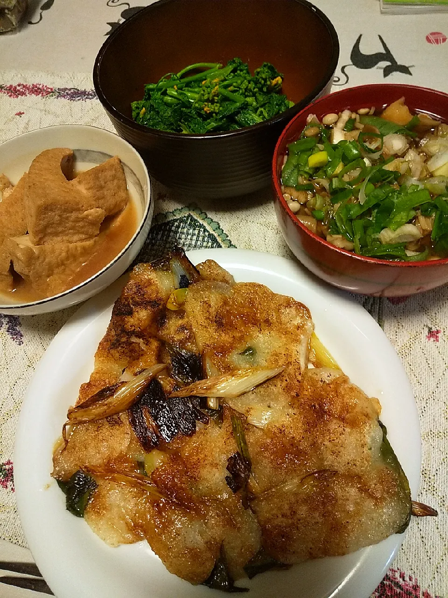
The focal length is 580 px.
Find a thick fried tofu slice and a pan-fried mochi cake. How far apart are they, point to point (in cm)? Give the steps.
Thick fried tofu slice: at (70, 198), depth ≈ 33.5 cm
Pan-fried mochi cake: at (226, 431), depth ≈ 29.9 cm
Gap in the image plane ≈ 15.5 cm
Depth gap = 33.5 − 29.9 = 3.6 cm
Distance = √(gap in the image plane² + depth gap²) = √(15.5² + 3.6²) = 15.9 cm
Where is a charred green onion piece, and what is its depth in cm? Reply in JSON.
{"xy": [241, 437], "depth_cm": 29.5}
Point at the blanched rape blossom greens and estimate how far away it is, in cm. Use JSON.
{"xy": [211, 98], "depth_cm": 38.8}
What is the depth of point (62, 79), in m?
0.492
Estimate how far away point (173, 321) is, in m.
0.327
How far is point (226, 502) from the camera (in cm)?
28.8
